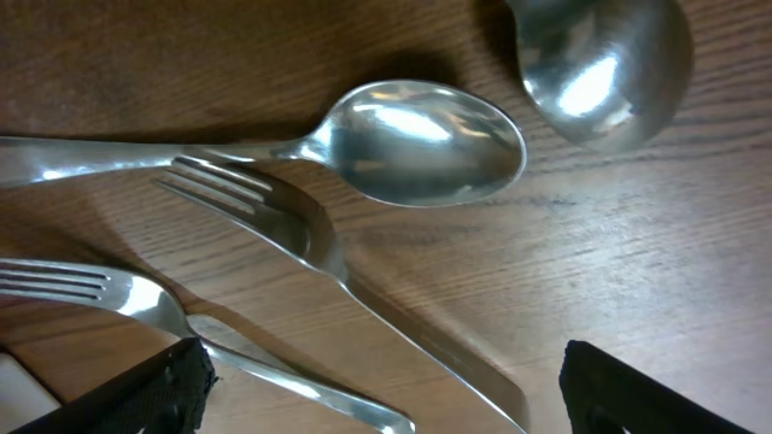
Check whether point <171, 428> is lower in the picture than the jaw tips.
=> yes
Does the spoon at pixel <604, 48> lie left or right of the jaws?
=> right
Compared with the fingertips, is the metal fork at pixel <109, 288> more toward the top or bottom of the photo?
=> top
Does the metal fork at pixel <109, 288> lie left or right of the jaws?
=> left
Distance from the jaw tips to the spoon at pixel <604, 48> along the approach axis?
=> 0.054 metres
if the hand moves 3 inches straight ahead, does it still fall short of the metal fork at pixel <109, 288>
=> no
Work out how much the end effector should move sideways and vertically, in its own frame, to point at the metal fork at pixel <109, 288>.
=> left 0.114 metres, down 0.023 metres
